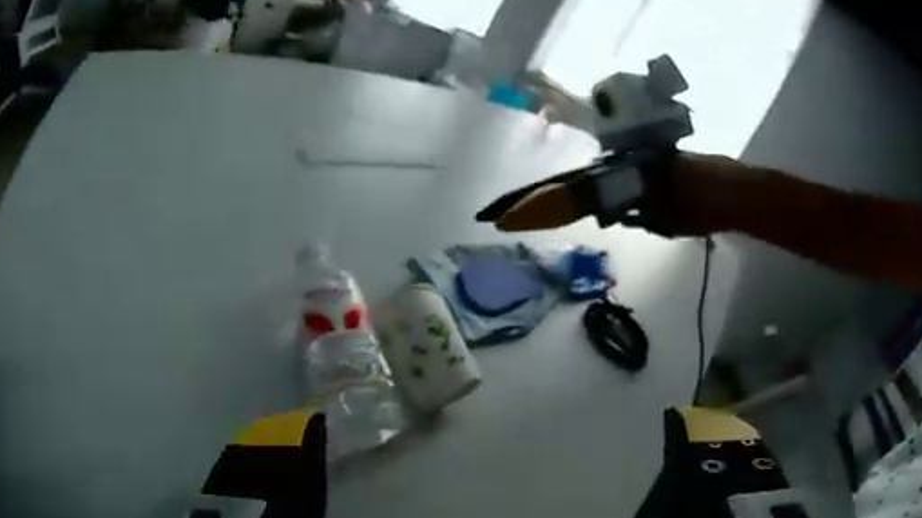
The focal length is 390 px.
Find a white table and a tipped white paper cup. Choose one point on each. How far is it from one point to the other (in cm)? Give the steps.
White table: at (176, 223), depth ≈ 28.5 cm
Tipped white paper cup: at (433, 346), depth ≈ 26.0 cm
Gap across the image ≈ 28.2 cm
Depth gap = 28.5 − 26.0 = 2.5 cm
Total distance = √(gap across the image² + depth gap²) = √(28.2² + 2.5²) = 28.3 cm
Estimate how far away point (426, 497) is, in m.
0.218
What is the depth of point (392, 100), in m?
0.897
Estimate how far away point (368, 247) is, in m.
0.405
